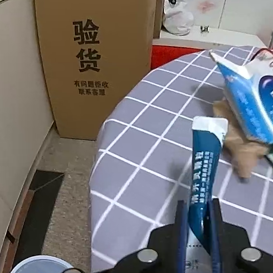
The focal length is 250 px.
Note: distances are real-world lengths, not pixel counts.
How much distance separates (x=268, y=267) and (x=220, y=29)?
5.299 ft

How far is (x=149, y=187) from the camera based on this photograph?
0.18m

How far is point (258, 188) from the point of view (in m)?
0.17

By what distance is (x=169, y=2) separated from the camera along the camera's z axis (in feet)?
3.91

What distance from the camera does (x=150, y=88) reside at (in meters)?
0.28

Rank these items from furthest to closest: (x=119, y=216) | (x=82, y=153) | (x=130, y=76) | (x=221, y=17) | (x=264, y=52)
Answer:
(x=221, y=17) > (x=82, y=153) > (x=130, y=76) > (x=264, y=52) > (x=119, y=216)

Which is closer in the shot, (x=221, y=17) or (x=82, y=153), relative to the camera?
(x=82, y=153)

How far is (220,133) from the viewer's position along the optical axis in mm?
145

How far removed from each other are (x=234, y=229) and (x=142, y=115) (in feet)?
0.55

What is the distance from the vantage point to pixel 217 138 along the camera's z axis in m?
0.14

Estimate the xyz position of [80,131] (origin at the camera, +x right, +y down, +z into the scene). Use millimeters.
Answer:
(-284, -29, 1198)

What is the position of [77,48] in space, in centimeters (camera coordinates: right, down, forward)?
(-24.5, -34.0, 90.5)

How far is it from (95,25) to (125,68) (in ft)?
0.70

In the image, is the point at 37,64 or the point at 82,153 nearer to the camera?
the point at 37,64

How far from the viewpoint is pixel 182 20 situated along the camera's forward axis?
1.22 m

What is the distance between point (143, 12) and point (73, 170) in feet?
2.38

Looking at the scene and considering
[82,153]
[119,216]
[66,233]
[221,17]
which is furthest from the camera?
[221,17]

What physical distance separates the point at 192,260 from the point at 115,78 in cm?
93.3

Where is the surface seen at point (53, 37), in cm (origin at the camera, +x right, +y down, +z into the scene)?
(-34.7, -38.4, 88.1)

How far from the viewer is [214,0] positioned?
1.30 m

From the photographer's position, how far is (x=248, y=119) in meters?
0.18

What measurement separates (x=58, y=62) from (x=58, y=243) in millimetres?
709

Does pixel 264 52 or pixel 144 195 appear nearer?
pixel 144 195
